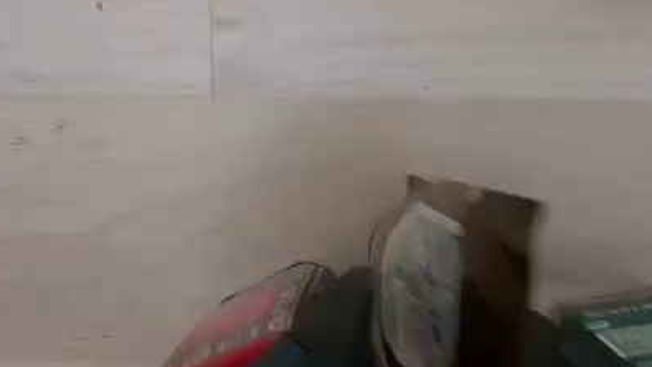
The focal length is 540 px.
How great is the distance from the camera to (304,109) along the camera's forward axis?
0.18 m

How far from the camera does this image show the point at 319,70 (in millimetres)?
182

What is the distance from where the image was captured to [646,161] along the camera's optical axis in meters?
0.18

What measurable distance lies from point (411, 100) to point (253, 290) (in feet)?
0.28

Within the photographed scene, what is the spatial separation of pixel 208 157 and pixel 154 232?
0.03m

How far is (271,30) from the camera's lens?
0.18m

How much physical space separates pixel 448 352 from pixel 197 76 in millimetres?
130

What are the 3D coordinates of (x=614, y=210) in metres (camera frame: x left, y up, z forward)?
(-0.101, -0.009, 0.180)

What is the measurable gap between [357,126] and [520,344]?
0.12m

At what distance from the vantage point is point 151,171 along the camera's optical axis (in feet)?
0.62

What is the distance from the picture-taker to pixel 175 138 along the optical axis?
0.616ft

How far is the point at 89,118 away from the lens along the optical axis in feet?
0.62

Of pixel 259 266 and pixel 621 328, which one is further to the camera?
pixel 259 266

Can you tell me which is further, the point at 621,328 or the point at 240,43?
the point at 240,43

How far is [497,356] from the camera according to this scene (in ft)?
0.24

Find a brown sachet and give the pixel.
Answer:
(444, 281)

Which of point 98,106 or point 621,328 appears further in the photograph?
point 98,106

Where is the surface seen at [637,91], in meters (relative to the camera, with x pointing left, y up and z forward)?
(-0.106, 0.031, 0.175)
